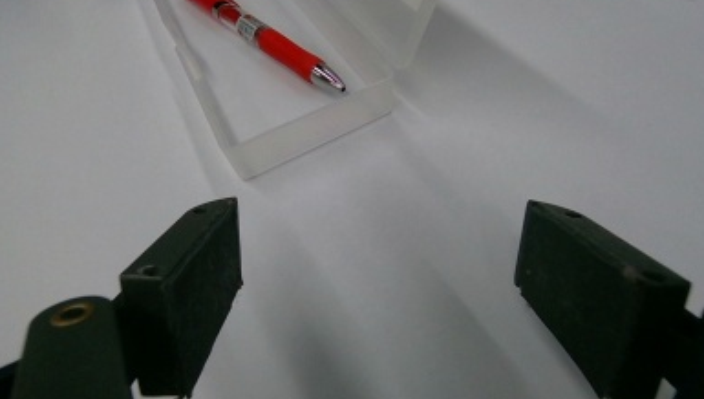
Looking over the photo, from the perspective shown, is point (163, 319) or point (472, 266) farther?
point (472, 266)

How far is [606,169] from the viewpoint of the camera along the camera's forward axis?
0.466ft

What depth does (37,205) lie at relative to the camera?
157 mm

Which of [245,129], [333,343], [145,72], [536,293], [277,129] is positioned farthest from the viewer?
[145,72]

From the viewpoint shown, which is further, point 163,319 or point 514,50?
point 514,50

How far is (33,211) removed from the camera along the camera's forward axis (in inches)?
6.12

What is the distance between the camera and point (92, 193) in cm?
15.8

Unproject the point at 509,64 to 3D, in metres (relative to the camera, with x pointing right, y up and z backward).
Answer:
(0.068, 0.059, -0.174)

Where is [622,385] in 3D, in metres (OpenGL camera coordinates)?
(0.045, -0.031, -0.068)

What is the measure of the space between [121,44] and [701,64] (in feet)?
0.899

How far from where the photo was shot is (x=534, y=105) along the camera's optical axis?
0.160 meters

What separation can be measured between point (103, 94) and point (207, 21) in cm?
6.8

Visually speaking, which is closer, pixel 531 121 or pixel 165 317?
pixel 165 317

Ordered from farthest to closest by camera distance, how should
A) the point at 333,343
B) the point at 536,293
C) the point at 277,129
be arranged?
1. the point at 277,129
2. the point at 333,343
3. the point at 536,293

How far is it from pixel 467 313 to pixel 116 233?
0.127 metres

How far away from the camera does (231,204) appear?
9.2cm

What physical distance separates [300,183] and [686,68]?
16.3cm

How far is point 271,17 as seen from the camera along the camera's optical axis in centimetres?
21.0

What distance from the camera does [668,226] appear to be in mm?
129

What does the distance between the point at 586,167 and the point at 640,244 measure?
0.103 feet

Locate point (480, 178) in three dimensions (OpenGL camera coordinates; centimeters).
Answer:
(4.6, 0.8, -14.4)

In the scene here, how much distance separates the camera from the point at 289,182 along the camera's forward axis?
0.495 feet

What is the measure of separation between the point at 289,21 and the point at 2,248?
16.2 cm
